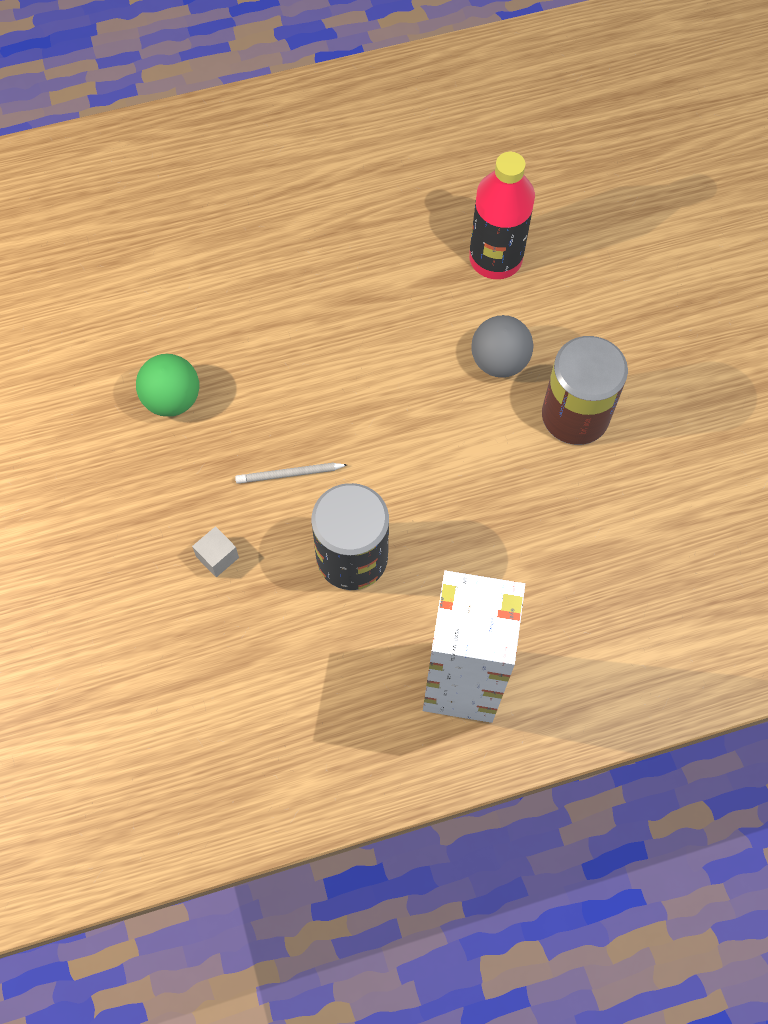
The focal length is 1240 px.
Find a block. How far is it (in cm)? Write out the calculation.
Pixel: (215, 551)
Endpoints: (203, 537), (228, 566)
Size in pixels = √((228 − 203)² + (566 − 537)²) = 38 px
True size ≈ 3.9 cm
Distance = focal length × true size / size in pixels = 1240 × 3.9 / 38 = 127.3 cm
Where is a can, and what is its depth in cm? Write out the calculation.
Pixel: (584, 389)
Endpoints: (549, 380), (617, 400)
Size in pixels = √((617 − 549)² + (400 − 380)²) = 71 px
True size ≈ 7.1 cm
Distance = focal length × true size / size in pixels = 1240 × 7.1 / 71 = 124.0 cm
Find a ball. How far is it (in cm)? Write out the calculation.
Pixel: (502, 346)
Endpoints: (480, 368), (524, 324)
Size in pixels = √((524 − 480)² + (368 − 324)²) = 62 px
True size ≈ 6.5 cm
Distance = focal length × true size / size in pixels = 1240 × 6.5 / 62 = 130.0 cm
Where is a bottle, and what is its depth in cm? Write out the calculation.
Pixel: (502, 219)
Endpoints: (474, 210), (530, 220)
Size in pixels = √((530 − 474)² + (220 − 210)²) = 57 px
True size ≈ 6.0 cm
Distance = focal length × true size / size in pixels = 1240 × 6.0 / 57 = 130.5 cm
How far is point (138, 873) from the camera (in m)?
1.158
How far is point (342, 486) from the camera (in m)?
1.191
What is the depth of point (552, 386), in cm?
126.6
